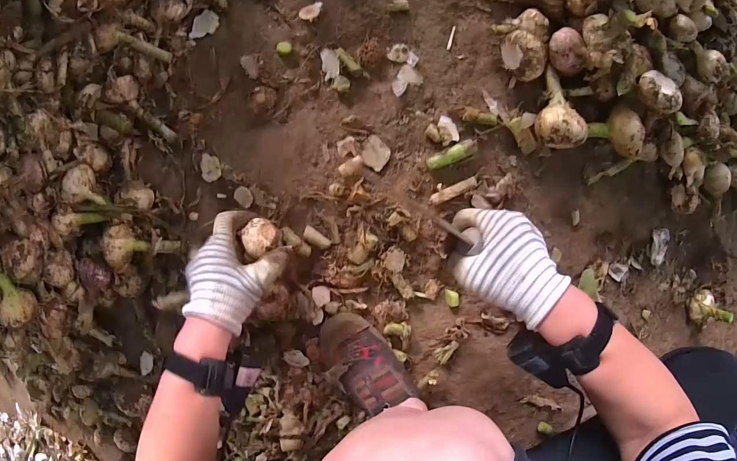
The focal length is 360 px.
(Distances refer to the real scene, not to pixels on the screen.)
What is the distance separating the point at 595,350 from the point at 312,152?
0.362 meters

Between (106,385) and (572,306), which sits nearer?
(572,306)

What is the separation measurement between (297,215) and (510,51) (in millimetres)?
322

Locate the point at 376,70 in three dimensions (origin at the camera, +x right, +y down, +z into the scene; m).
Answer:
(0.010, -0.194, 0.405)

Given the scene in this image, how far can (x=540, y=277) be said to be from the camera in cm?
26.4

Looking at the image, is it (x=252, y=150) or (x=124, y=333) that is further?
(x=124, y=333)

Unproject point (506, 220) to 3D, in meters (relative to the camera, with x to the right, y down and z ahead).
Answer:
(0.113, -0.010, 0.279)

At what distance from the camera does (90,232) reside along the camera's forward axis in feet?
1.299

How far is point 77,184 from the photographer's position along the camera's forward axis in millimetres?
340

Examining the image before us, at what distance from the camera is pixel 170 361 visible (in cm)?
28.6

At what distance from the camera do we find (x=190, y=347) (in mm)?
282

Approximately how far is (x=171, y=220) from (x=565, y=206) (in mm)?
528

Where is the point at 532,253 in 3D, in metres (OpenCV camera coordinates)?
(0.134, 0.016, 0.272)

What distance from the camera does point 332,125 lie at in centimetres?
41.5

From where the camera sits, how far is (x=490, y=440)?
0.581 feet

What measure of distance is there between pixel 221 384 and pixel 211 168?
0.262 m

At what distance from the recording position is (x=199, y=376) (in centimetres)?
27.3

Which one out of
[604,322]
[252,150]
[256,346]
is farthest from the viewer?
[256,346]

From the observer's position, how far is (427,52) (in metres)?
0.390

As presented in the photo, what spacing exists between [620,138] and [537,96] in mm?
118

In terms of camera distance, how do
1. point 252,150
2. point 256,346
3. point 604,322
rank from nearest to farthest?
1. point 604,322
2. point 252,150
3. point 256,346

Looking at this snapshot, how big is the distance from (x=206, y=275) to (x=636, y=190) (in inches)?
22.48
